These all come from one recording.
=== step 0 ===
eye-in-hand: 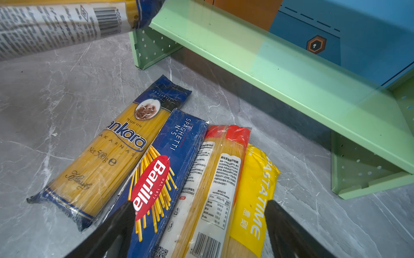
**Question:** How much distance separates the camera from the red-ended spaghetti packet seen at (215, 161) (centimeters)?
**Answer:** 22.6 centimetres

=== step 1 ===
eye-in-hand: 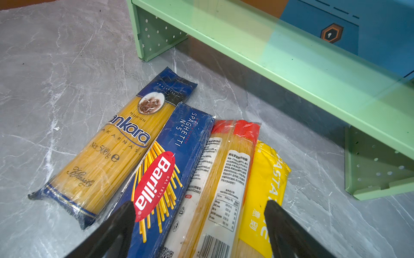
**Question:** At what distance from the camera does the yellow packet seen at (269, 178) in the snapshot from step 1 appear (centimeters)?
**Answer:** 21.7 centimetres

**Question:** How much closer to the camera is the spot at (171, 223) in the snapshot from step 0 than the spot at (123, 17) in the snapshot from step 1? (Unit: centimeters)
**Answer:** 27.1 centimetres

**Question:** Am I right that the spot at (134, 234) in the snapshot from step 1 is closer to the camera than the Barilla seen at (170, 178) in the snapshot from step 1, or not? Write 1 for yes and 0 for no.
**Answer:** 1

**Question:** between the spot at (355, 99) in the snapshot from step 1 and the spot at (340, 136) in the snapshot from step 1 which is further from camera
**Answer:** the spot at (340, 136) in the snapshot from step 1

